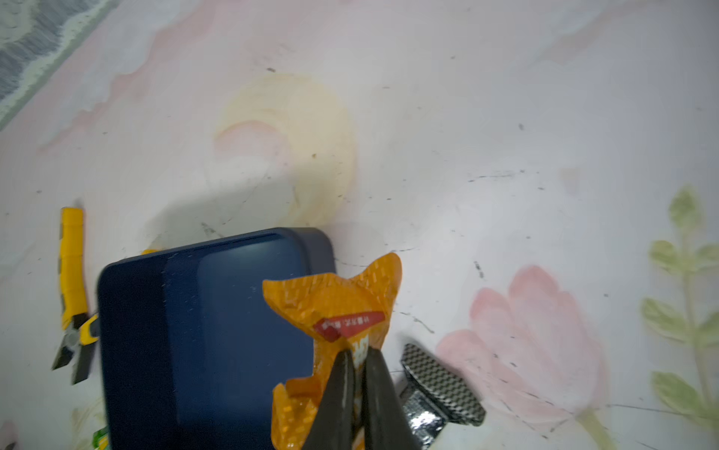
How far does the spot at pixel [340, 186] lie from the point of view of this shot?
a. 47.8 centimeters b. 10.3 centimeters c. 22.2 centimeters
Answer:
c
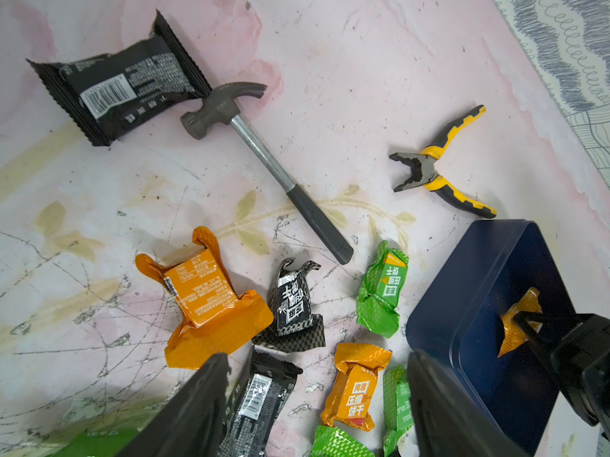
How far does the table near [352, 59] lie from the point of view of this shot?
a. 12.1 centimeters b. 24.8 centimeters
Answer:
b
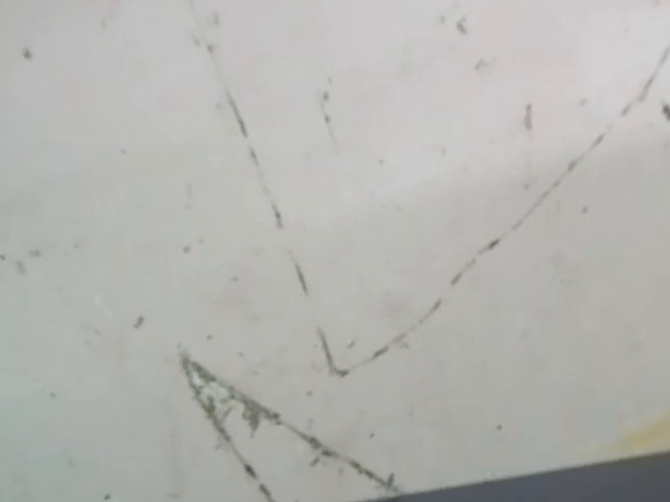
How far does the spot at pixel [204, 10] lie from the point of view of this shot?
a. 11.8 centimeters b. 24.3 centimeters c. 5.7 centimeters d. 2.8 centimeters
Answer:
a
